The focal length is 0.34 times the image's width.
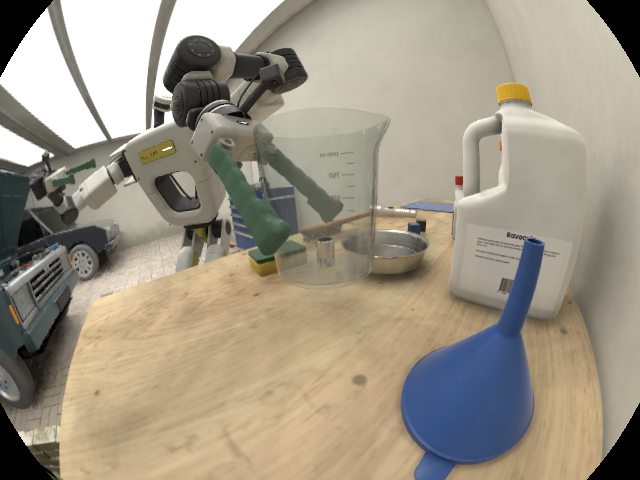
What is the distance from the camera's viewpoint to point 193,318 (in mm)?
236

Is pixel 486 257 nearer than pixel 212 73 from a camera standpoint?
Yes

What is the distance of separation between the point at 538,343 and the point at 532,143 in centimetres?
20.0

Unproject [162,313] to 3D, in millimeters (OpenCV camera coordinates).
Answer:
(-227, 106, 242)

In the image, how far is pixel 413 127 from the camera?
114.2 centimetres

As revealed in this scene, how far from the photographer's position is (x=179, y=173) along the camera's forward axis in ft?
16.575

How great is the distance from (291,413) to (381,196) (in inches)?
58.47

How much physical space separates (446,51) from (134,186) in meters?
6.685

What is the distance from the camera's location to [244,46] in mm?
1905

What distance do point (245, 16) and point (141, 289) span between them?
2682mm

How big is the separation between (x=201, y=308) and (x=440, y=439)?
301 millimetres

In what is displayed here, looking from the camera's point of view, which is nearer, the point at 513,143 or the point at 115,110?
the point at 513,143

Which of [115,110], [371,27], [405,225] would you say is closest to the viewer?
[405,225]

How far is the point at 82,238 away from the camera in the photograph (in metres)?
2.170

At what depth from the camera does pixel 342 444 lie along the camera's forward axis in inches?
3.70

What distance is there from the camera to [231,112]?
0.206 metres

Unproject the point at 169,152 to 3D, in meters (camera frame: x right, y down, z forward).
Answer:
(-0.587, -0.341, 0.653)

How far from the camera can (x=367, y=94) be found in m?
1.282

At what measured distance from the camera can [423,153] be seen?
3.783 feet

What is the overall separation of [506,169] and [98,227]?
4.728m

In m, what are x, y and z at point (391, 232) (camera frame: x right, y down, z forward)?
(0.142, -0.015, 0.413)

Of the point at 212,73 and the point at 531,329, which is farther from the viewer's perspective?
the point at 212,73

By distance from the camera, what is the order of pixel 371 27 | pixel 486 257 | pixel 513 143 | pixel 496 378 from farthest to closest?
pixel 371 27 > pixel 486 257 > pixel 513 143 > pixel 496 378
